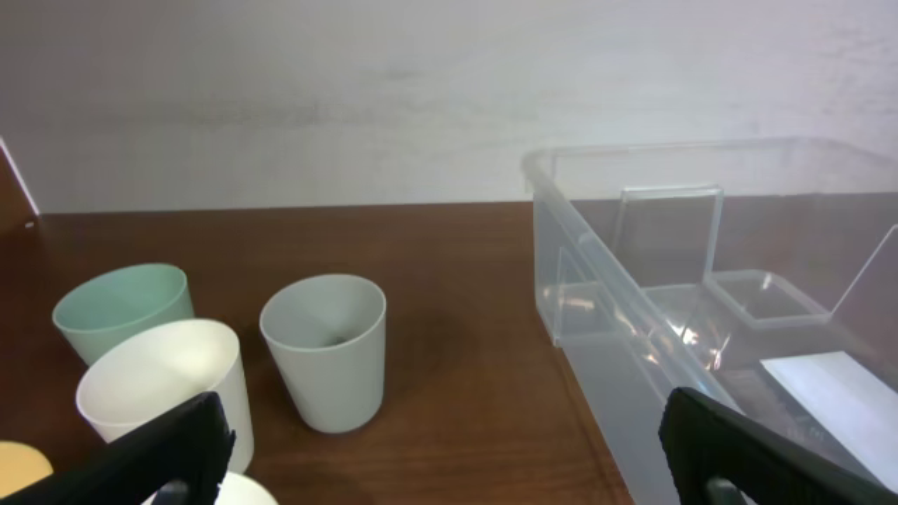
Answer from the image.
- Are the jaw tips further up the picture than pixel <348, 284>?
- No.
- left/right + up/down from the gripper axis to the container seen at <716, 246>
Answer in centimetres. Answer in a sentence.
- In the end effector's frame, pointing the fingers straight at the container seen at <716, 246> calls for a shift of 24.7 cm to the right and 10.7 cm down.
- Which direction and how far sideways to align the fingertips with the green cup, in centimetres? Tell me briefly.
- Roughly 23.5 cm to the left for the green cup.
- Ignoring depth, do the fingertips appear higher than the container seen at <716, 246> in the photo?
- No.
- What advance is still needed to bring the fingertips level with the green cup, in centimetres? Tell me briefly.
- About 21.1 cm, forward only.
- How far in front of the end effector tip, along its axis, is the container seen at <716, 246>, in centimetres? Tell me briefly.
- Approx. 31.1 cm.
